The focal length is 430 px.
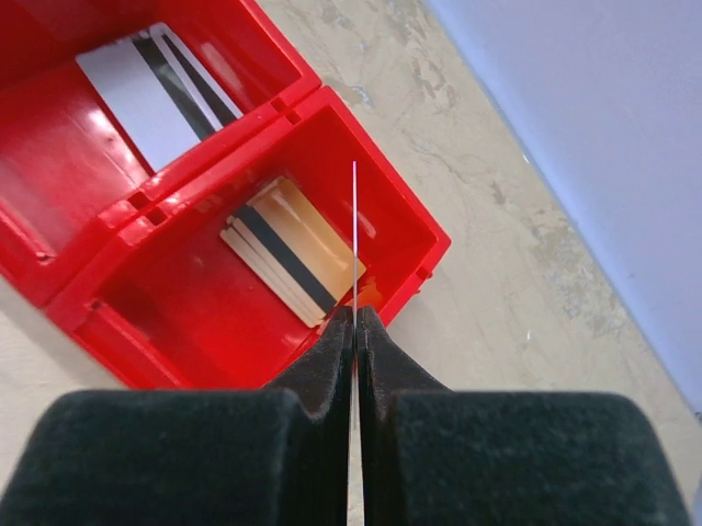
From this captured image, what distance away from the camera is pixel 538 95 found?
437 millimetres

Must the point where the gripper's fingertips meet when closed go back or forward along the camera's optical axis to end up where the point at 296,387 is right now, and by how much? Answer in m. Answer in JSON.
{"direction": "back", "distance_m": 0.070}

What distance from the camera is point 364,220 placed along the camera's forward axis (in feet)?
0.946

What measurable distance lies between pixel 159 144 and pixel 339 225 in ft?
0.411

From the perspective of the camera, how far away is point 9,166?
22.5cm

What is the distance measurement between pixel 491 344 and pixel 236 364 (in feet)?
0.716

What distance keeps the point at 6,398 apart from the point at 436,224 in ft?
0.795

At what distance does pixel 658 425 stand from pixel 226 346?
472 millimetres

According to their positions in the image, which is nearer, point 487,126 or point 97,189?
point 97,189

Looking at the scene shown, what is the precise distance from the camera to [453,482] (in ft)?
0.099

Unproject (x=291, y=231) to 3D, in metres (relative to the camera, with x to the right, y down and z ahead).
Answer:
(-0.045, -0.025, 0.288)

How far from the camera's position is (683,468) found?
0.469m

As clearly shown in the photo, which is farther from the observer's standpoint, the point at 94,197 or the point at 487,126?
the point at 487,126

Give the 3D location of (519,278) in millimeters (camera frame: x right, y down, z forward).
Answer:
(151, 9, 404)

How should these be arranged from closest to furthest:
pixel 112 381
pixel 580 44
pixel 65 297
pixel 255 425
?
pixel 255 425
pixel 65 297
pixel 112 381
pixel 580 44

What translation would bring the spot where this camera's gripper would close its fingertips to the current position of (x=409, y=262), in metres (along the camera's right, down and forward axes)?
(0.032, -0.020, 0.111)

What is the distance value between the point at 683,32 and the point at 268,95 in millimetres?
328

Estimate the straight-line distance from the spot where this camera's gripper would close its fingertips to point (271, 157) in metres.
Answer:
0.131

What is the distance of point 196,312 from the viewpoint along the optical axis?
0.834ft

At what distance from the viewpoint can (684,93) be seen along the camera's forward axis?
355 mm

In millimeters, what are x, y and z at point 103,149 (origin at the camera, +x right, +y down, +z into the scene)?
(-148, -69, 247)

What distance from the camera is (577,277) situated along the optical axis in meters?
0.449

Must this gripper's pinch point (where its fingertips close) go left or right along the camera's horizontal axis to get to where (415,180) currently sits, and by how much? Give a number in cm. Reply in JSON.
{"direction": "right", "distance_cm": 4.9}

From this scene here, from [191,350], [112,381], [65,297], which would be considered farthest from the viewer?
[191,350]

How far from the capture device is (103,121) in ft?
0.821

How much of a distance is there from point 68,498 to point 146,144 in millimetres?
265

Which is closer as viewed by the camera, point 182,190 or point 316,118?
point 182,190
